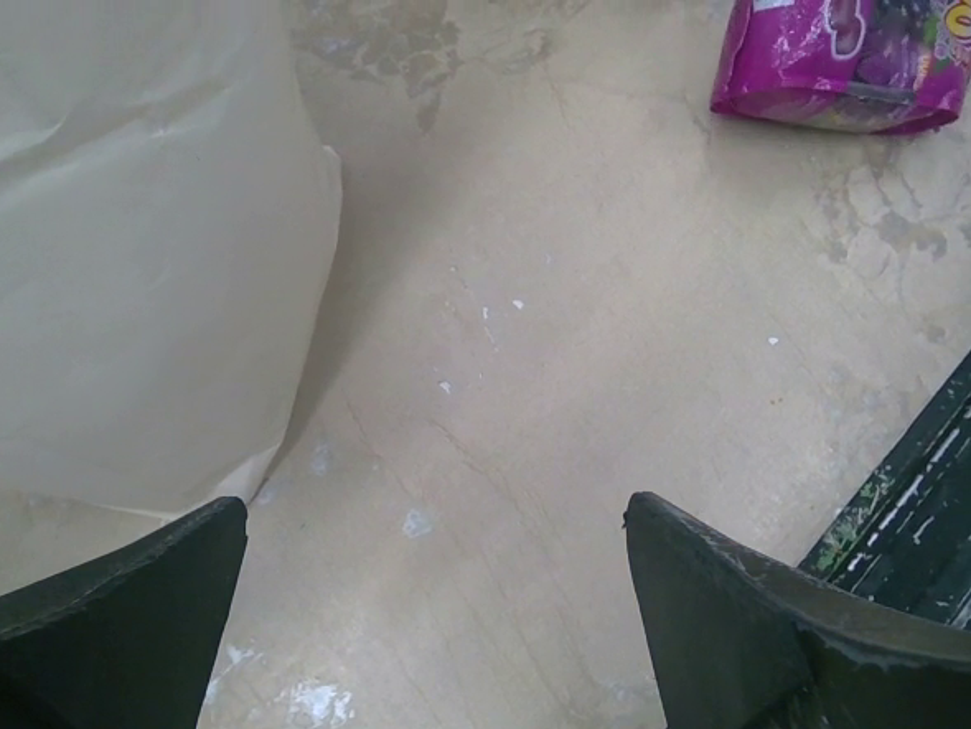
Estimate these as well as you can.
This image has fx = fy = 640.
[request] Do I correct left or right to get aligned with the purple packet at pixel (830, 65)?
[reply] With the gripper as reference, the purple packet at pixel (830, 65) sits to the right.
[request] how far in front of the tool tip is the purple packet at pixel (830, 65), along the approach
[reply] For the fingertips to be even with the purple packet at pixel (830, 65), the arm must advance 12.9 inches.
